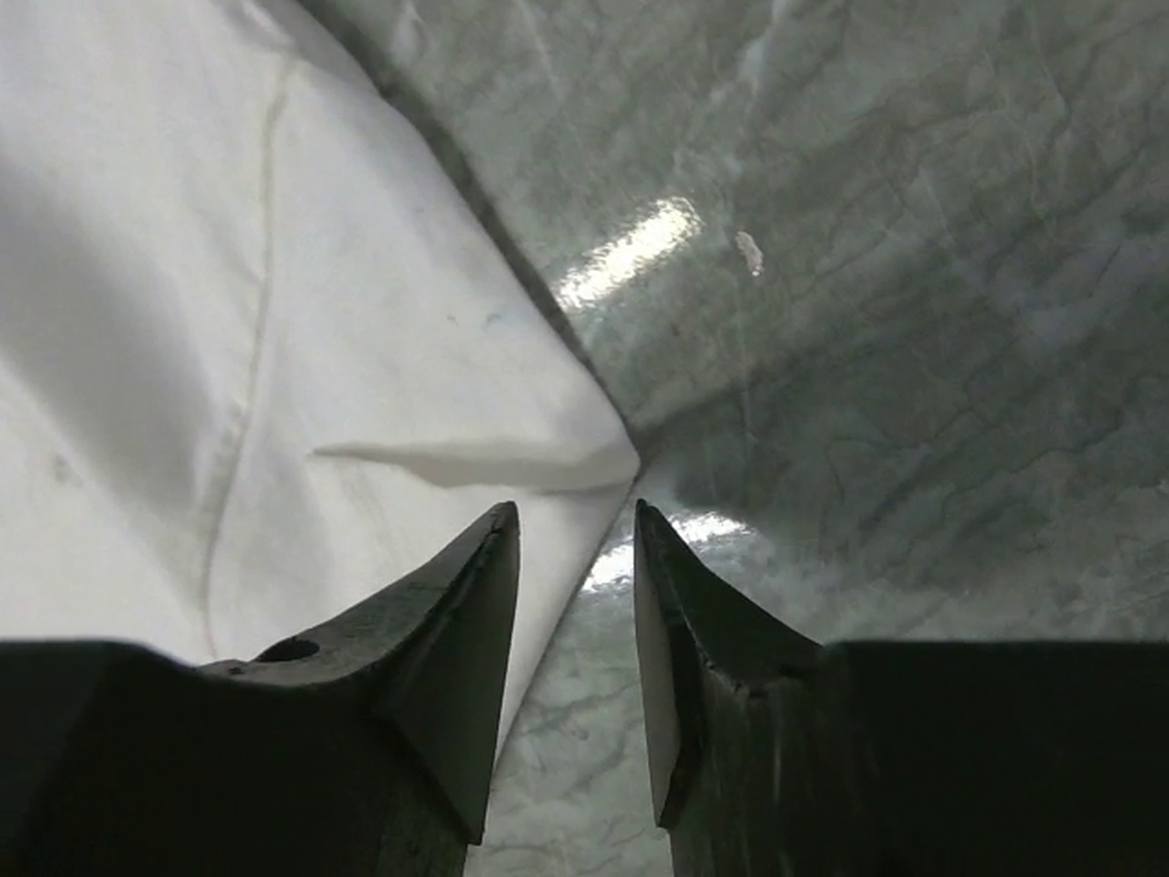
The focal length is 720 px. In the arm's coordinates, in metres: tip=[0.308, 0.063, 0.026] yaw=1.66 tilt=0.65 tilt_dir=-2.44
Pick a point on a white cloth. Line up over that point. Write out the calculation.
White cloth: pixel (282, 369)
Spot straight below the gripper: (608, 490)
Offset right in the image ≈ -0.095 m
Offset up in the image ≈ 0.020 m
Image right, in the arm's axes = (cos(yaw), sin(yaw)) = (cos(1.66), sin(1.66)) = (-0.089, 0.996)
Image up, in the arm's axes = (-sin(yaw), cos(yaw)) = (-0.996, -0.089)
Move = offset right × image right + offset up × image up = -0.095 × (-0.089, 0.996) + 0.020 × (-0.996, -0.089) = (-0.011, -0.096) m
Goal = tip + move = (0.308, 0.063) + (-0.011, -0.096) = (0.297, -0.033) m
Length of the move = √((-0.011)² + (-0.096)²) = 0.097 m
Lined up to begin with (within 0.02 m)? 0.097 ≥ 0.02, so no
